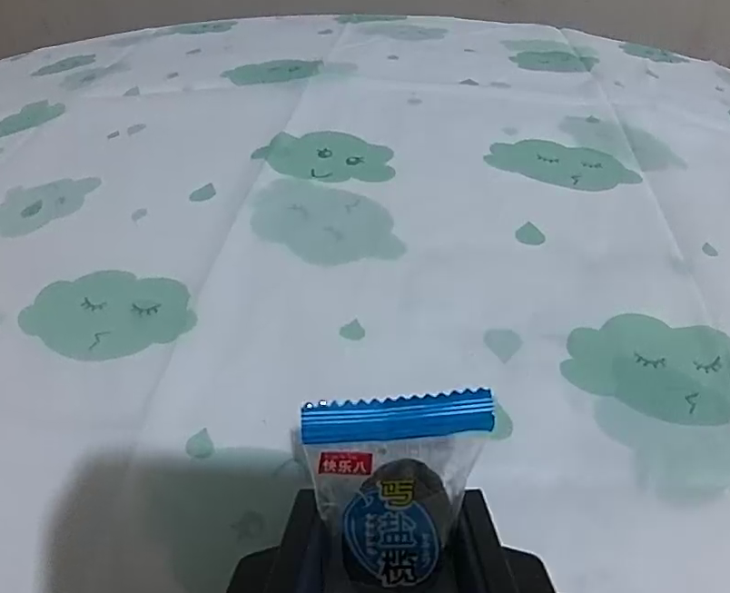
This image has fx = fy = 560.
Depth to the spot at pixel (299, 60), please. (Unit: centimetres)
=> about 34.2 cm
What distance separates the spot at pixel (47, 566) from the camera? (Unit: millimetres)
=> about 112 mm
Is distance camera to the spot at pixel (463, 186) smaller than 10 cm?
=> nope
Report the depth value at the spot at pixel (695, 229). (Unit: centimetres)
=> about 20.6 cm
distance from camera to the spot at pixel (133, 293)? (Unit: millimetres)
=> about 183 mm
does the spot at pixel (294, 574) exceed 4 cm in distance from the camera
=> yep
